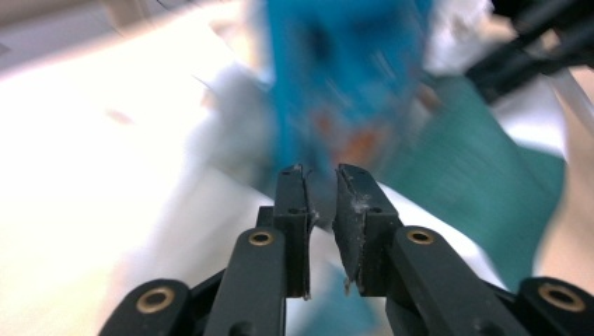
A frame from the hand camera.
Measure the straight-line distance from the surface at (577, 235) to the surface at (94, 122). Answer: 39.8cm
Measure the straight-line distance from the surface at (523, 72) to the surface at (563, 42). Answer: 2.4cm
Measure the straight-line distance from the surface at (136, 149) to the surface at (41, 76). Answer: 18.8cm
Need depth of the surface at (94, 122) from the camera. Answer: 28.6cm
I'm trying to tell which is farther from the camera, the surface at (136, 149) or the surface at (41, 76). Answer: the surface at (41, 76)
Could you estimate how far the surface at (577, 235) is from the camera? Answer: 20.0cm
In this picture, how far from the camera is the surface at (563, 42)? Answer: 18.0cm
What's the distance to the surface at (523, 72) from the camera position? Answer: 19.0cm
